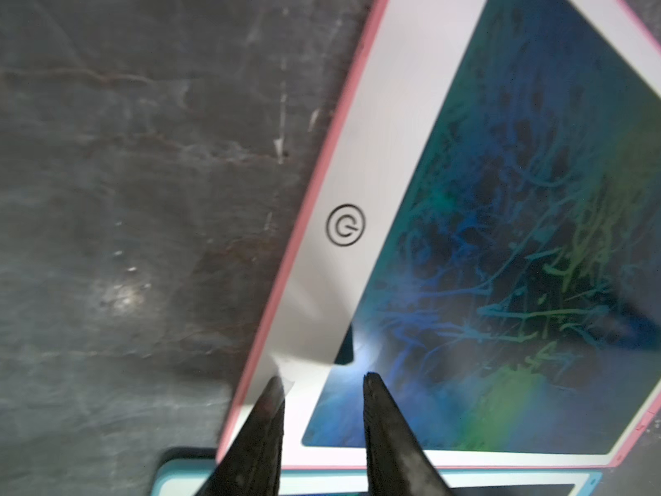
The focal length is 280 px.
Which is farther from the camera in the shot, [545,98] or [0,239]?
[545,98]

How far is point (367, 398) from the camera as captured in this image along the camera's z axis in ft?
0.32

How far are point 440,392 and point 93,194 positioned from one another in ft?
0.47

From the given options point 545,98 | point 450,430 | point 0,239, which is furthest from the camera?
point 450,430

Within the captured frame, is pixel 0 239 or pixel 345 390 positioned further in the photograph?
pixel 345 390

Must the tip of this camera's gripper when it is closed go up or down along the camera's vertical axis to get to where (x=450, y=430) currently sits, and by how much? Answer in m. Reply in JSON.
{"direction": "down", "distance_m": 0.035}

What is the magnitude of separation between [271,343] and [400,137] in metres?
0.07

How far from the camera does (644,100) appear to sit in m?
0.11

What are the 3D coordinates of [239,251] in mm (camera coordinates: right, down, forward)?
(-27, 1, 82)

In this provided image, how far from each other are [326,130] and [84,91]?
58mm

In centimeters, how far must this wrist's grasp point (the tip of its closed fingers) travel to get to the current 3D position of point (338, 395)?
1.6

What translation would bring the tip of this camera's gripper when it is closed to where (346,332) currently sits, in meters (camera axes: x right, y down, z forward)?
(0.008, -0.019, 0.005)

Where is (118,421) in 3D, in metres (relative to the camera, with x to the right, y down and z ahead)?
(-0.068, 0.052, 0.088)

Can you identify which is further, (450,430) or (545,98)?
(450,430)

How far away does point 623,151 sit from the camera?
4.49 inches

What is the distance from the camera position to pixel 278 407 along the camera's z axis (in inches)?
3.47

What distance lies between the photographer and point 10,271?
6.7cm

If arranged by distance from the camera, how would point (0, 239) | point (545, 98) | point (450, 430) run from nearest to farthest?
point (0, 239), point (545, 98), point (450, 430)

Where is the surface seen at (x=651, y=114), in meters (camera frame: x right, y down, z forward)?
(0.129, -0.050, 0.113)

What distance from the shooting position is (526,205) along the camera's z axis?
0.351ft

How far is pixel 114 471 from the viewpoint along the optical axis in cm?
9.3

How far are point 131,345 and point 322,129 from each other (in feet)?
0.27

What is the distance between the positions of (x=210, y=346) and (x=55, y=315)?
0.04 metres

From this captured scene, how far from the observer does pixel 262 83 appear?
2.77 inches

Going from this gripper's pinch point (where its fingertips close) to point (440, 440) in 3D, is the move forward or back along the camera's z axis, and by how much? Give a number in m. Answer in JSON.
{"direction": "forward", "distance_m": 0.041}

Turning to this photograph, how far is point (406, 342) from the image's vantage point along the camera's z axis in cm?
11.2

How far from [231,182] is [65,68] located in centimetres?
4.0
